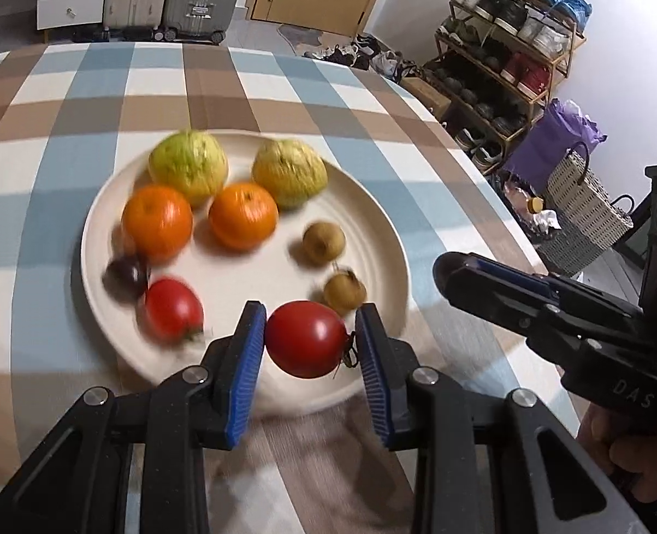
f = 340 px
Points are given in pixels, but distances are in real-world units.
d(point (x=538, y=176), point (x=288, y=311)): 1435 millimetres
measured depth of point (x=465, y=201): 353 millimetres
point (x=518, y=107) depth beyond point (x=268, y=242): 1107 millimetres
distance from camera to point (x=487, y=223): 347 millimetres
